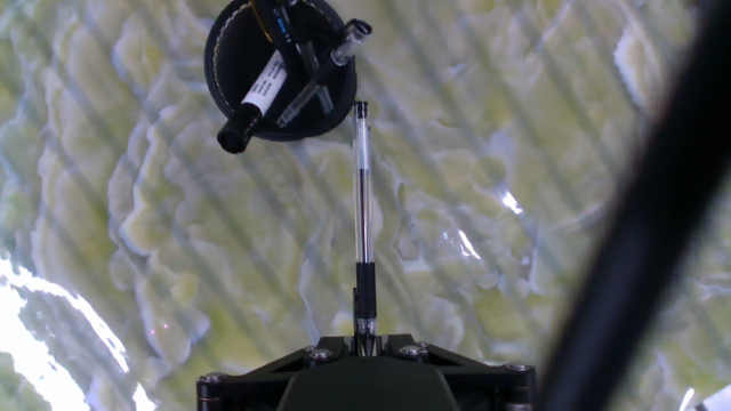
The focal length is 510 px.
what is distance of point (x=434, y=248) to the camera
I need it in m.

Around 0.422 metres.

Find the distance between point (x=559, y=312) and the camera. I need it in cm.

Around 42.9 centimetres.

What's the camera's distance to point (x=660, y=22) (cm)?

Around 39.6 centimetres.

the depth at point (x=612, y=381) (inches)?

Around 17.2 inches.

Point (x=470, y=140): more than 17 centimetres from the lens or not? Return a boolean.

True

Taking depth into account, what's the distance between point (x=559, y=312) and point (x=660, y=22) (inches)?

Around 9.4 inches.

